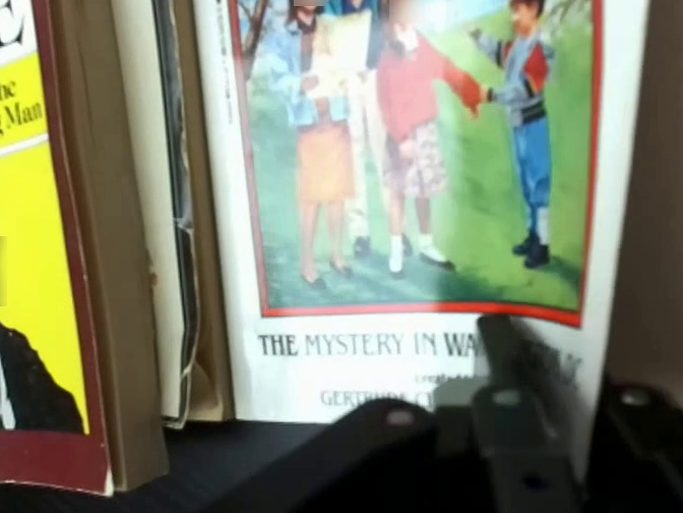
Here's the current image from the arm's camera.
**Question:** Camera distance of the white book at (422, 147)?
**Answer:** Around 7.3 inches

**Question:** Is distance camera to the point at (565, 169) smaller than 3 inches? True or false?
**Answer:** False

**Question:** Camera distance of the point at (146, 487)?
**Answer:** Around 9.5 inches

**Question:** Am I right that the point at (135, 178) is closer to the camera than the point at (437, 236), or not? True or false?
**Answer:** False

